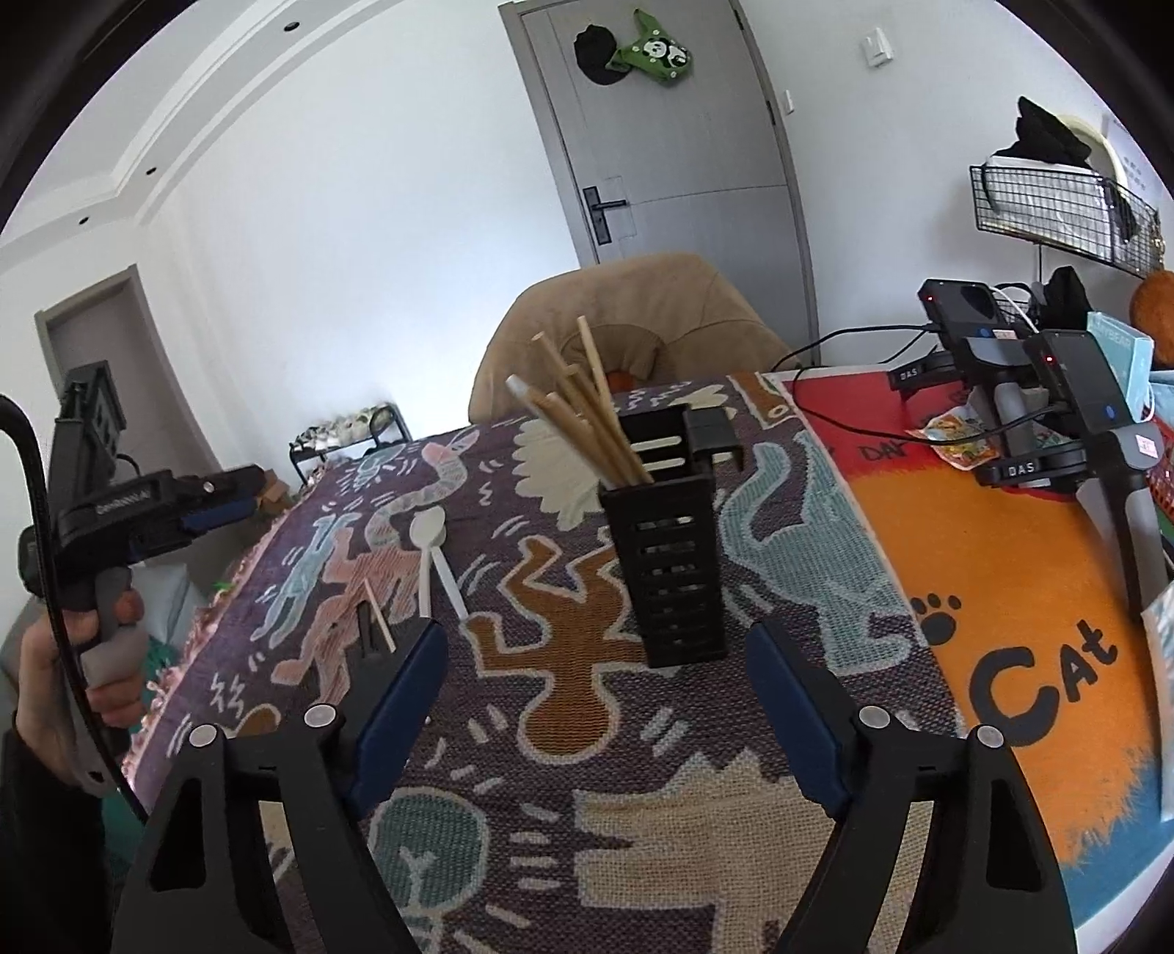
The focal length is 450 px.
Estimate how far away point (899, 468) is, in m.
0.33
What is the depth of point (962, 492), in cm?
28.1
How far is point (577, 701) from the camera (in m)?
0.24
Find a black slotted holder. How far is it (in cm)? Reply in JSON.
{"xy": [662, 525], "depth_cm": 18.9}
